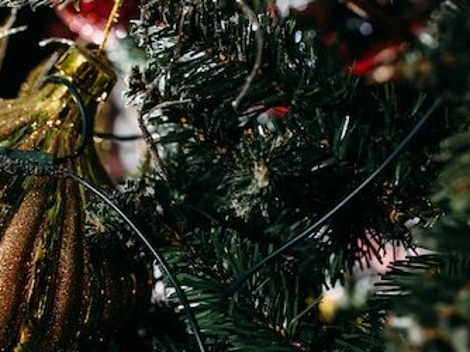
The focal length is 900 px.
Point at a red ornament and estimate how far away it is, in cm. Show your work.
Position in the image: (99, 16)
Opposite edges: (62, 21), (138, 10)
Size in the image = sqrt((138 - 62)^2 + (21 - 10)^2) = 77 px
Physical size ≈ 2.6 cm
Distance = focal length * physical size / size in the image = 900 * 2.6 / 77 = 30.4 cm
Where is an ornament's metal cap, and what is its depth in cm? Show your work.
Position in the image: (86, 72)
Opposite edges: (62, 54), (110, 89)
Size in the image = sqrt((110 - 62)^2 + (89 - 54)^2) = 59 px
Physical size ≈ 1.4 cm
Distance = focal length * physical size / size in the image = 900 * 1.4 / 59 = 21.4 cm
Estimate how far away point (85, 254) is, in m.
0.20
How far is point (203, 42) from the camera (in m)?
0.20
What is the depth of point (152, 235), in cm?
21.3
